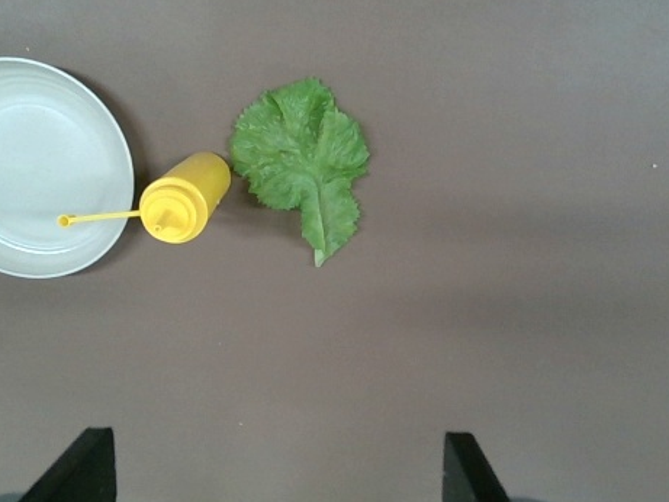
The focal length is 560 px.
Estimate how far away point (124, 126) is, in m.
0.513
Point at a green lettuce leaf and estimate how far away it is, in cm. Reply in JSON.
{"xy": [299, 151], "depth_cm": 50.9}
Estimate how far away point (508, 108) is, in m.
0.512
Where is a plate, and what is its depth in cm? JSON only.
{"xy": [16, 147], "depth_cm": 51.0}
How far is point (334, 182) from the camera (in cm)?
51.4
